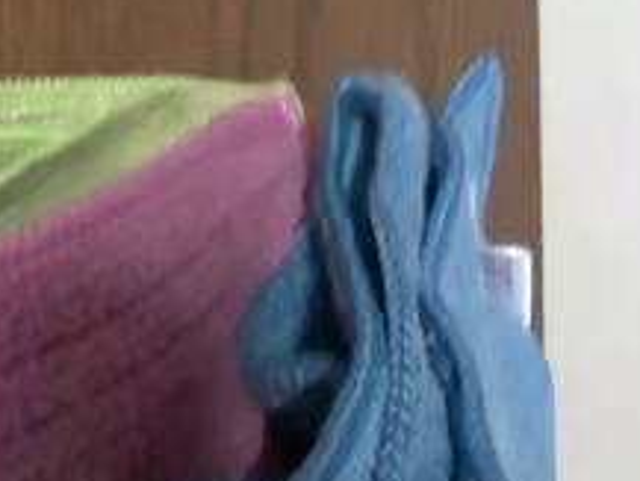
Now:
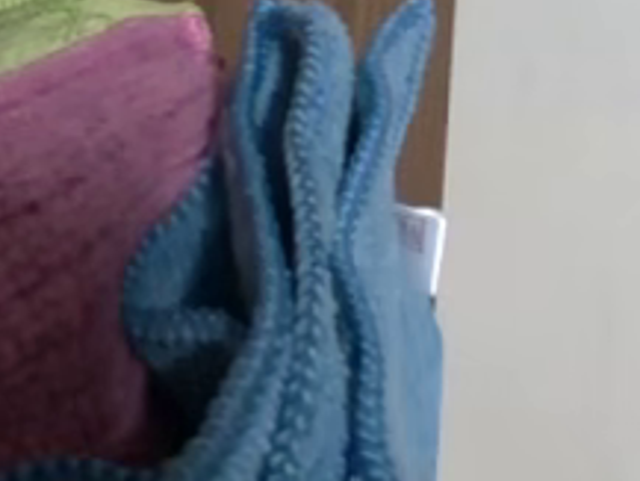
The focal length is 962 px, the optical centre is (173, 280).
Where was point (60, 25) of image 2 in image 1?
[171, 119]
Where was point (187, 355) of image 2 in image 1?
[299, 392]
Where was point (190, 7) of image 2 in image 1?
[282, 86]
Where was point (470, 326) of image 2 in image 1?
[584, 352]
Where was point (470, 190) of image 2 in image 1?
[572, 221]
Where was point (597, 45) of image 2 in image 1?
out of view
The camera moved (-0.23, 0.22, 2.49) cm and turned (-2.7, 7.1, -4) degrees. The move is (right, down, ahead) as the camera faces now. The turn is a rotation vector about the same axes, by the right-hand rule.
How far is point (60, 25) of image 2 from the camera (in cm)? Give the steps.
In image 1: (171, 119)
Lens distortion: small
Corrected for the turn = (171, 119) rotated by (2.7, -7.1, 4) degrees = (64, 67)
Shift in y = 67 - 25 = 42 px
Pixels from centre = 67 - 280 = -213 px
Depth = (focal length * move down - pixels from centre * move ahead) / shift = (962 * 0.22 - (-213) * 2.49) / 42 = (211.64 - (-530.37)) / 42 = 742.01 / 42 = 17.7 cm
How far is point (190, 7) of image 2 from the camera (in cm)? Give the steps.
In image 1: (282, 86)
Lens distortion: small
Corrected for the turn = (282, 86) rotated by (2.7, -7.1, 4) degrees = (178, 44)
Shift in y = 44 - 7 = 37 px
Pixels from centre = 44 - 280 = -236 px
Depth = (focal length * move down - pixels from centre * move ahead) / shift = (962 * 0.22 - (-236) * 2.49) / 37 = (211.64 - (-587.64)) / 37 = 799.28 / 37 = 21.6 cm
